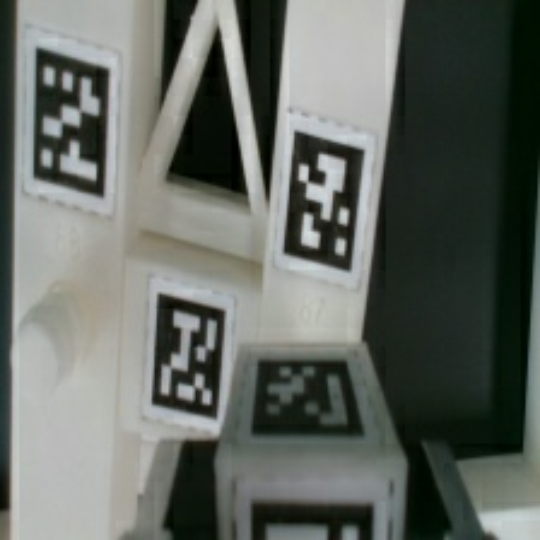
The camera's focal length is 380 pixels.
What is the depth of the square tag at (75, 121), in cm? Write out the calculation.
Real size ≈ 2.3 cm
Edges: (24, 120), (116, 123)
Size in the image = √((116 − 24)² + (123 − 120)²) = 92 px
Depth = focal length × real size ÷ size in the image = 380 × 2.3 ÷ 92 = 9.5 cm
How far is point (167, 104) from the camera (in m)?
0.107
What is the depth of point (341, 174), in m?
0.102
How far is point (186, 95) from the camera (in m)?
0.108
